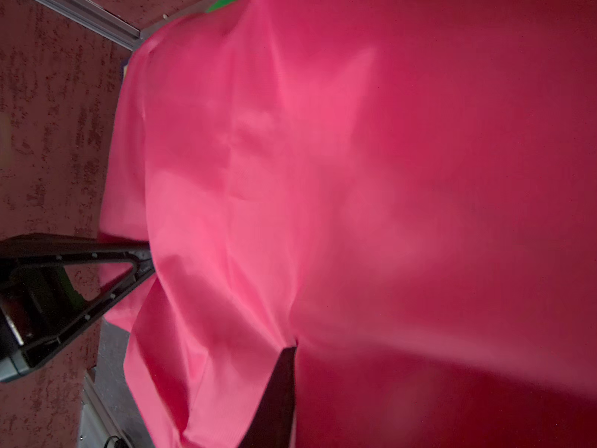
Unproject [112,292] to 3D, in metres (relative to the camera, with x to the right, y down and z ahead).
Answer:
(-0.113, 0.038, 0.155)

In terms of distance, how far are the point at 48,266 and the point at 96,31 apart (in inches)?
24.25

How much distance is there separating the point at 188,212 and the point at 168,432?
0.11 m

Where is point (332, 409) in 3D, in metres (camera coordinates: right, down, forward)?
(0.010, 0.050, 0.073)

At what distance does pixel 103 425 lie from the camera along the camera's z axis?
1.831 feet

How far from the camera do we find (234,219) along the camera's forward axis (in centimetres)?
9.9

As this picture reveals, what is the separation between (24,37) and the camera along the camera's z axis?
17.88 inches

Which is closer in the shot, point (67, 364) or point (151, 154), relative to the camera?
point (151, 154)

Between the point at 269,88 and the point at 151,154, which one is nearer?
the point at 269,88

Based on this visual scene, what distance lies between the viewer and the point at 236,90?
94 millimetres

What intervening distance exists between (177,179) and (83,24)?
25.23 inches

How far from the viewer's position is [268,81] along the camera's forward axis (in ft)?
0.27

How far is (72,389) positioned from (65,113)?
1.919ft

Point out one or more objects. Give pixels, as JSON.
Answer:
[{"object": "raincoat", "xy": [378, 194]}]

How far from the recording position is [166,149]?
0.12 meters

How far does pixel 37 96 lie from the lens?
479 mm

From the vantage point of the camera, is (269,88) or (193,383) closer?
(269,88)

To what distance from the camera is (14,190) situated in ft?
1.58
